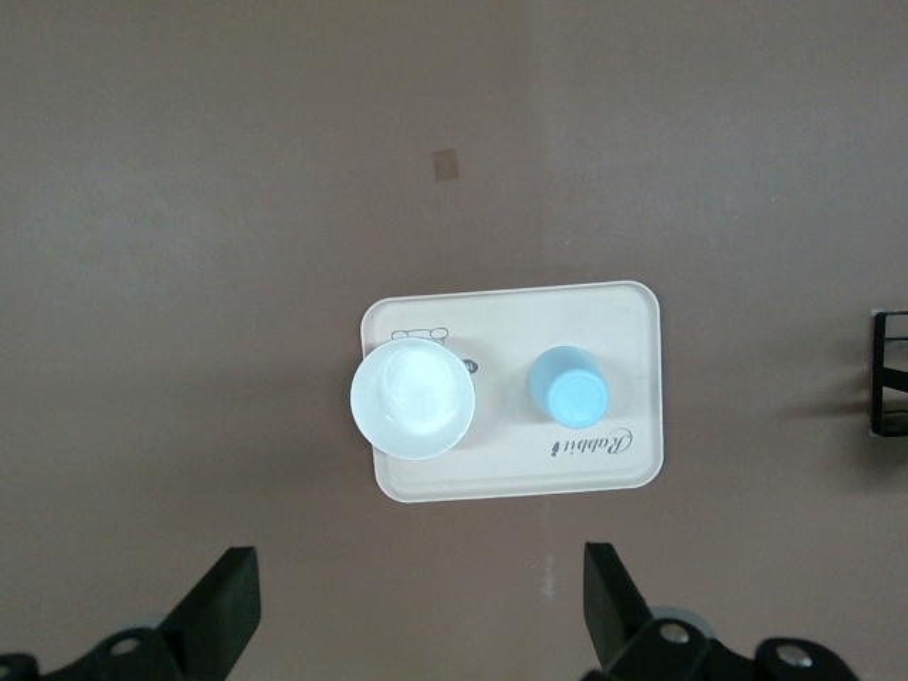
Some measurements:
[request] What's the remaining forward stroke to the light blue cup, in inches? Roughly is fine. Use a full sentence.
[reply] The remaining forward travel before the fingers are even with the light blue cup is 13 inches.
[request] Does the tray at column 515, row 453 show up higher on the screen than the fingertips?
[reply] Yes.
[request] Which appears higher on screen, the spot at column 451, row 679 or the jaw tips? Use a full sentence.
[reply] The jaw tips are higher in the shot.
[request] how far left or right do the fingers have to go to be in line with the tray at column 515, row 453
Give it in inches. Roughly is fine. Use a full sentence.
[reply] The side-to-side move that centers the gripper on the tray is 3 inches right.
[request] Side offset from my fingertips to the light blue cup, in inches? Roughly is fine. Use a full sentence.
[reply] Lining my fingers up with the light blue cup takes a sideways move of 4 inches right.
